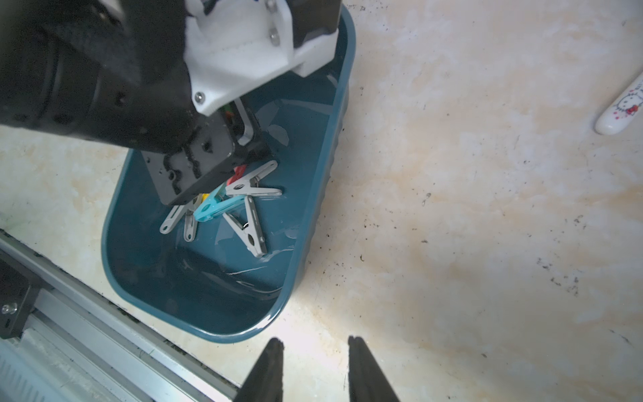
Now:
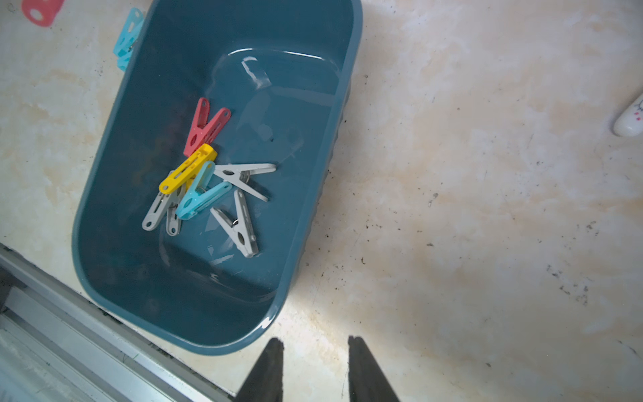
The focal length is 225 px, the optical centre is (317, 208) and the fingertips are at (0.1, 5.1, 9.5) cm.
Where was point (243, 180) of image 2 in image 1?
[252, 186]
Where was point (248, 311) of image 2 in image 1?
[256, 305]
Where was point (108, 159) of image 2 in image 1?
[132, 170]
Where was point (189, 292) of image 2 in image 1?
[202, 291]
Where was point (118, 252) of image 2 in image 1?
[139, 254]
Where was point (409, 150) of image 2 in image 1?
[403, 154]
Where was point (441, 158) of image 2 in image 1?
[433, 161]
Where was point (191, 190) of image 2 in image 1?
[210, 197]
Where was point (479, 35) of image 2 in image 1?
[465, 46]
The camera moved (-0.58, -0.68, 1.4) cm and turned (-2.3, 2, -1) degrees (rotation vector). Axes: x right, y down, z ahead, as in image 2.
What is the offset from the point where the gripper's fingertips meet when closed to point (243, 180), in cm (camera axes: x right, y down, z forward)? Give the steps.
In image 1: (252, 186)
Lens distortion: small
Without the rotation = (252, 186) rotated by (2.3, -2, 1) degrees = (244, 175)
Shift in y = 175 - 180 = -5 px, too small to triangulate
Depth by eye ≈ 20.0 cm
Right of the camera ≈ -6.6 cm
Down from the camera ≈ -2.3 cm
From the fingertips = (right, down, depth) - fingertips = (-6.6, -2.3, 20.0) - (0.1, 5.1, 9.5) = (-6.7, -7.4, 10.5) cm
Between the fingers? no
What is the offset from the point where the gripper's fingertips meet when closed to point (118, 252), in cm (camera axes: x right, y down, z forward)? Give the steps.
In image 1: (139, 254)
Lens distortion: small, but non-square pixels can throw off triangulation
Depth by eye ≈ 18.0 cm
Right of the camera ≈ -16.0 cm
Down from the camera ≈ 3.2 cm
From the fingertips = (right, down, depth) - fingertips = (-16.0, 3.2, 18.0) - (0.1, 5.1, 9.5) = (-16.1, -1.9, 8.5) cm
Between the fingers? no
